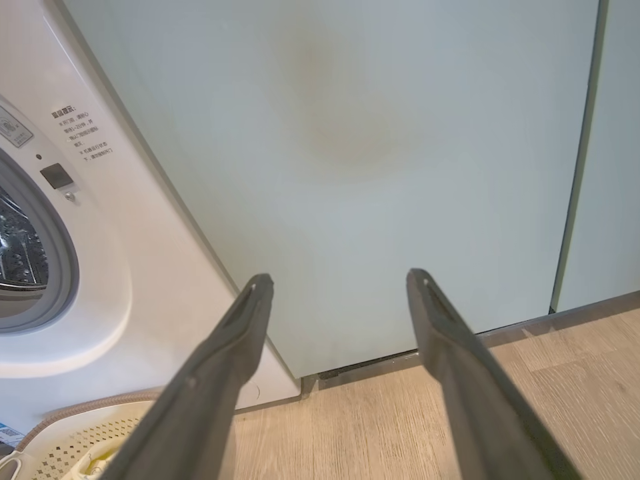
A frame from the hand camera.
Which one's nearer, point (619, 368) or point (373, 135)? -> point (373, 135)
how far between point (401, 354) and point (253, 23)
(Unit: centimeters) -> 48.0 cm
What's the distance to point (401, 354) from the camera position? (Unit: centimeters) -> 51.9 cm
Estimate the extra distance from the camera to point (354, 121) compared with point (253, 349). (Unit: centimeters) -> 20.6 cm
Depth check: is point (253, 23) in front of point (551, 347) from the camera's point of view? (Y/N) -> Y
